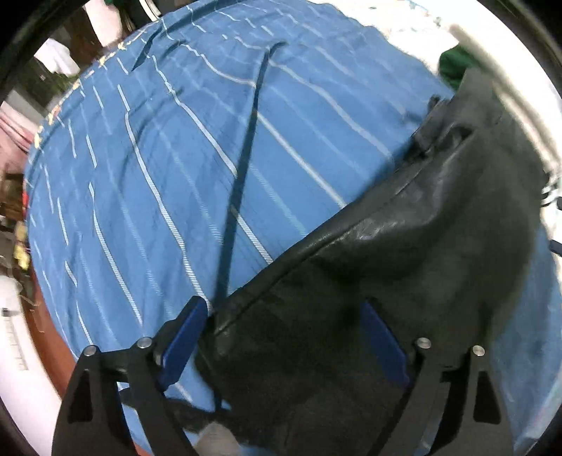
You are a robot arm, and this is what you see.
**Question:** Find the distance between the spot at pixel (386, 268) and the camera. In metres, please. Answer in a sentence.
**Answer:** Measured from the camera, the spot at pixel (386, 268) is 0.147 m away.

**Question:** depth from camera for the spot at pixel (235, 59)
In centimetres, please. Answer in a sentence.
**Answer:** From where the picture was taken, the spot at pixel (235, 59) is about 20.8 cm away.

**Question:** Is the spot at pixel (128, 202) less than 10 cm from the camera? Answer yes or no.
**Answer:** no

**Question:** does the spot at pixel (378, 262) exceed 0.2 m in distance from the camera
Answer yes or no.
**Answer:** no

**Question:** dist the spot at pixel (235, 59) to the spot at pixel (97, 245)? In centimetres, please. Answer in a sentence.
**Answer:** A straight line from the spot at pixel (235, 59) to the spot at pixel (97, 245) would be 28.3 cm long.

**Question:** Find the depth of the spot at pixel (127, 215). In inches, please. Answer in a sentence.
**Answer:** The spot at pixel (127, 215) lies at roughly 6.6 in from the camera.

